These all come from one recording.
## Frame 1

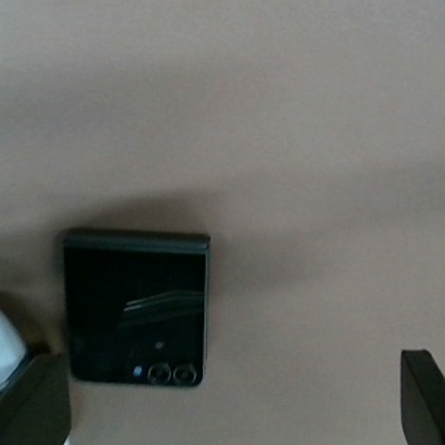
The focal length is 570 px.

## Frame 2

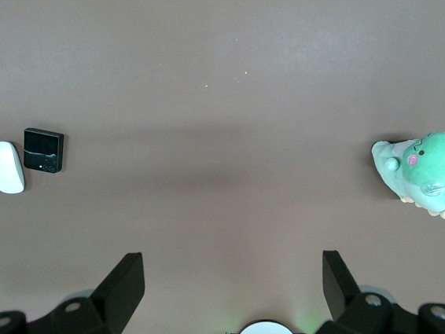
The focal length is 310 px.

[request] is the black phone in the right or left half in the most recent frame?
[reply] Left.
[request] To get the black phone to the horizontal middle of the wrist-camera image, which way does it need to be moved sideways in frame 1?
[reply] Right.
